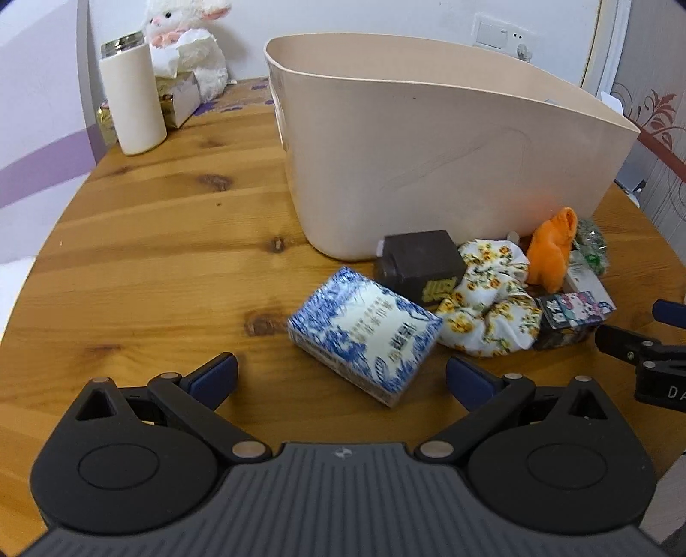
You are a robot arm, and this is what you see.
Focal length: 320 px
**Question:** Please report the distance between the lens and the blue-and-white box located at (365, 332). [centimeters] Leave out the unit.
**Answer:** 14.5

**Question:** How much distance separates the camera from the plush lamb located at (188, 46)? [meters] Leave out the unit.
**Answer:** 0.336

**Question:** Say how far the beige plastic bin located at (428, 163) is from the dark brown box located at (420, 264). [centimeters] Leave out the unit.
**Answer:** 5.2

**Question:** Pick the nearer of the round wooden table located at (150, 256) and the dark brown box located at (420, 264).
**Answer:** dark brown box

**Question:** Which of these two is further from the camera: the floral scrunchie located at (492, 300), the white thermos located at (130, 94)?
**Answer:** white thermos

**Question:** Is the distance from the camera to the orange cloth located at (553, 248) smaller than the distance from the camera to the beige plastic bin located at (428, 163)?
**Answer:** No.

